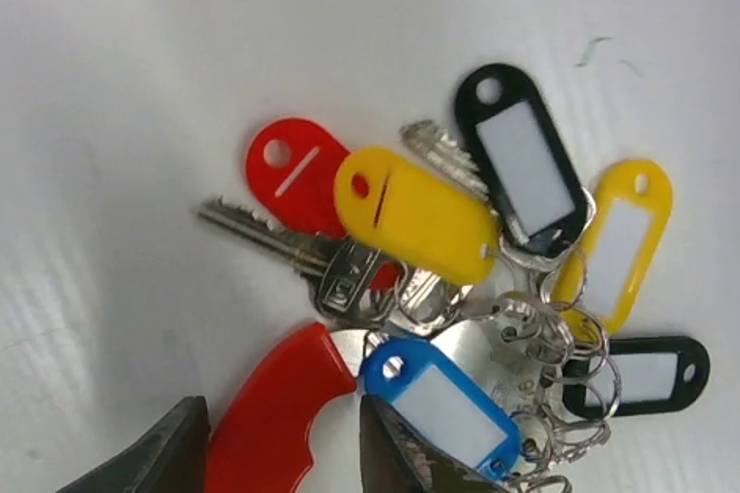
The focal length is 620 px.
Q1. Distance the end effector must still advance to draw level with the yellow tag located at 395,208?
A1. 3.1 cm

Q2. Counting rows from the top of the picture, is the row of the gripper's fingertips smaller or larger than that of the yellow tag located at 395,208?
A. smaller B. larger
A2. B

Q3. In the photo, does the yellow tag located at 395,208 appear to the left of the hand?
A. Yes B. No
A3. B

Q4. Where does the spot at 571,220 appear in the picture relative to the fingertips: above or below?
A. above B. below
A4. A

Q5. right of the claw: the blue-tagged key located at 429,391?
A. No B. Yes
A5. B

